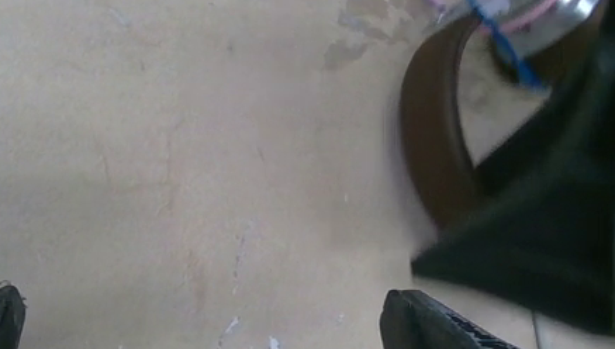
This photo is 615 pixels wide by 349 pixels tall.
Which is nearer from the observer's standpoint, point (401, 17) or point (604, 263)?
point (604, 263)

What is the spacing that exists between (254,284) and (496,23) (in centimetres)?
19.6

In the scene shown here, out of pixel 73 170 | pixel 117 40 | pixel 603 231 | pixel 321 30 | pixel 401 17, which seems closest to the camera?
pixel 603 231

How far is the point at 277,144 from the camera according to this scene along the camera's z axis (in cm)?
28.7

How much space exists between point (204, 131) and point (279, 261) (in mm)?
67

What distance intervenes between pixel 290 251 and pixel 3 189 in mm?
125

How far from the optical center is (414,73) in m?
0.303

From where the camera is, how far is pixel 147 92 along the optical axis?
256 mm

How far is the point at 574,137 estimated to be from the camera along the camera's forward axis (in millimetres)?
197

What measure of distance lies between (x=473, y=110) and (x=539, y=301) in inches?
6.41

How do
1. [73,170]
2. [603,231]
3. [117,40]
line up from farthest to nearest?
1. [117,40]
2. [73,170]
3. [603,231]

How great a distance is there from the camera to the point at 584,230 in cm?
21.0

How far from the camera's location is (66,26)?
0.799 ft

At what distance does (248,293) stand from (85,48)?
124mm

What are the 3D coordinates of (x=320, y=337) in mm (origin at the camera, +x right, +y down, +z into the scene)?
(5, 74, 275)

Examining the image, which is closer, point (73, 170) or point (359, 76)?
point (73, 170)

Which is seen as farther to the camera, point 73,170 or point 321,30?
point 321,30

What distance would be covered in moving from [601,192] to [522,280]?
0.154 feet

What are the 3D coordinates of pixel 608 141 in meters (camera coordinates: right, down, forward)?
(0.091, -0.010, 0.194)

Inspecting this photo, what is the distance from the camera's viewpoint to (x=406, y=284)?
12.17 inches

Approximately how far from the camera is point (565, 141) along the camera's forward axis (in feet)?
0.658

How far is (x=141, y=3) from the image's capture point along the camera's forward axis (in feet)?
0.869

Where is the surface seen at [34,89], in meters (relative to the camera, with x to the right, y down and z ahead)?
(-0.108, -0.034, 0.230)
